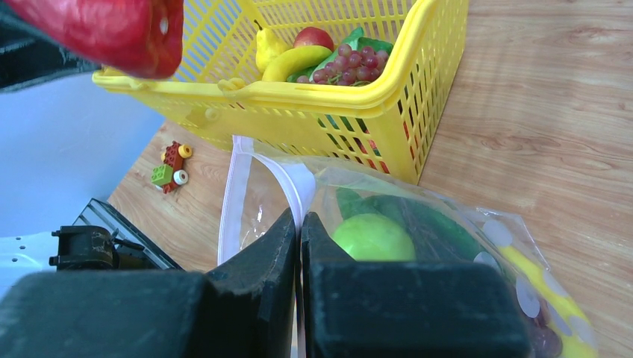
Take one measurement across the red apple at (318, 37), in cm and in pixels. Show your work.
Actual size ≈ 6.1 cm
Edges: (296, 36), (331, 39)
Size in the image = √((331 - 296)² + (39 - 36)²) = 35 px
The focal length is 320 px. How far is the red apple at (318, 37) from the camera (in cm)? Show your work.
Depth = focal length × actual size / size in the image = 320 × 6.1 / 35 = 55.8 cm
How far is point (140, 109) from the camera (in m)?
0.771
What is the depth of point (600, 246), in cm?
31.3
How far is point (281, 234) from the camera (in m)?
0.111
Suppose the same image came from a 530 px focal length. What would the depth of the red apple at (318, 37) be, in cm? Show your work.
Depth = focal length × actual size / size in the image = 530 × 6.1 / 35 = 92.4 cm
